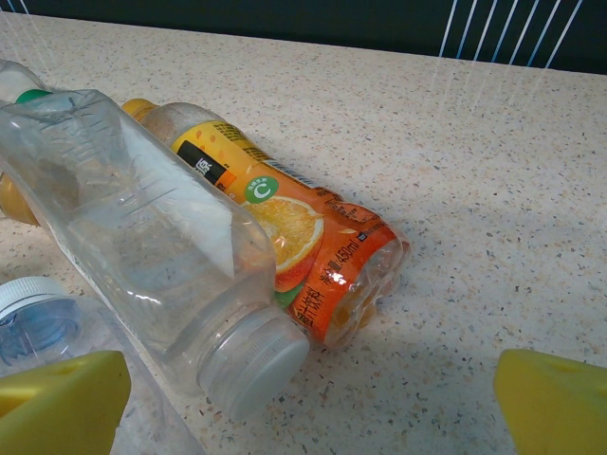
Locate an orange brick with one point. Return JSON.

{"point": null}

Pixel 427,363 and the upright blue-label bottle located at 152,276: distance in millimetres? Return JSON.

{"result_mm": null}

Point to an orange-labelled bottle. Return JSON.

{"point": [294, 232]}

Find the distance between pixel 27,366 and the camera. Give it in millimetres. Return JSON.

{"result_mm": 174}

